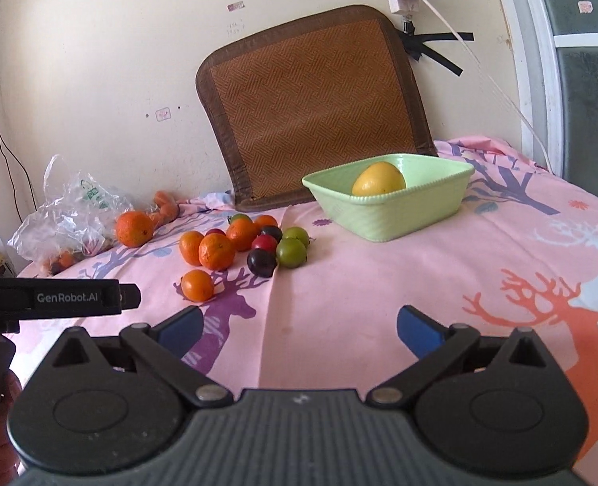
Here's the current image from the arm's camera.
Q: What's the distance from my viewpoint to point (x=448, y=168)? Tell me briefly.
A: It's about 33.2cm away.
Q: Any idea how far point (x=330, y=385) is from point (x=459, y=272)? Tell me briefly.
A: About 13.8cm, straight-line.
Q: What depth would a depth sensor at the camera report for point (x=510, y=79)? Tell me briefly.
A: It's roughly 43.5cm from the lens.
